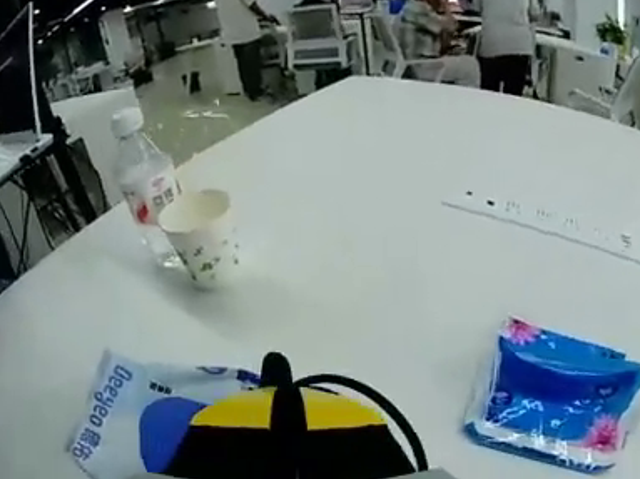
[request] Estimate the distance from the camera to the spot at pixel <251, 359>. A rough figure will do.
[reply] 26 centimetres
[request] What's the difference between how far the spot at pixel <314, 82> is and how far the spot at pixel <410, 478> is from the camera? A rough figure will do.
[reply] 302 centimetres
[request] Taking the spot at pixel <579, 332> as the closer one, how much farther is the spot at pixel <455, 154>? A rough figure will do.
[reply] 27 centimetres
